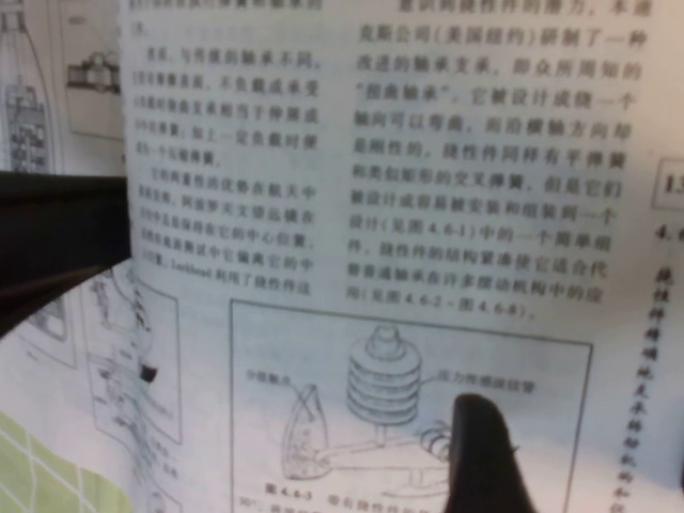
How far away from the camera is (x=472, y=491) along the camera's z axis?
0.282 ft

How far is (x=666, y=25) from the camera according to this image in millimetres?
101

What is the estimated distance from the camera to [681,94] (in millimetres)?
103

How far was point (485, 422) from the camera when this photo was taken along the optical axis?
0.339 ft

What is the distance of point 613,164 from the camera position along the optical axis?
109 mm

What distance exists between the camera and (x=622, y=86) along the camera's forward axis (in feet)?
0.348

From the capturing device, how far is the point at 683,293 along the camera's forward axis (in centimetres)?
11.0

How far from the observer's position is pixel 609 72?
0.349 ft

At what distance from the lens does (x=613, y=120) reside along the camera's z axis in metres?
0.108
